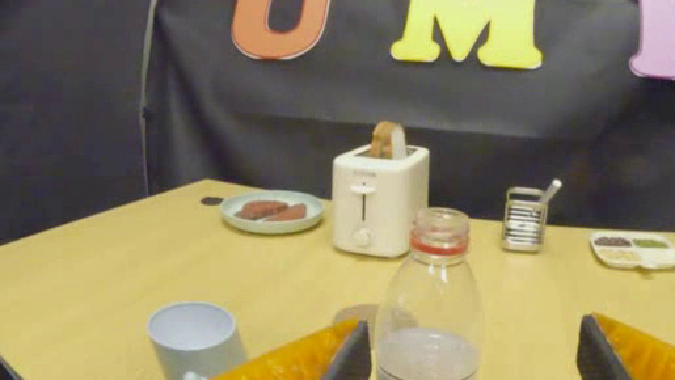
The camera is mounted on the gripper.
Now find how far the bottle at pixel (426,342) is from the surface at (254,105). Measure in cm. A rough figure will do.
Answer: Around 101 centimeters, point to point.
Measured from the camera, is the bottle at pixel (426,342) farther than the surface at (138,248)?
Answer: no
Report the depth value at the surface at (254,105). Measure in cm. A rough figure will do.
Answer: 112 centimeters from the camera.
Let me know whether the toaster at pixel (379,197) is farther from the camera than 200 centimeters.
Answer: no
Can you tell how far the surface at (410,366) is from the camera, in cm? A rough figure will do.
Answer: Looks like 21 centimeters.
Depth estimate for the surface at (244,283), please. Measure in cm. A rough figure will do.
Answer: 55 centimeters from the camera.
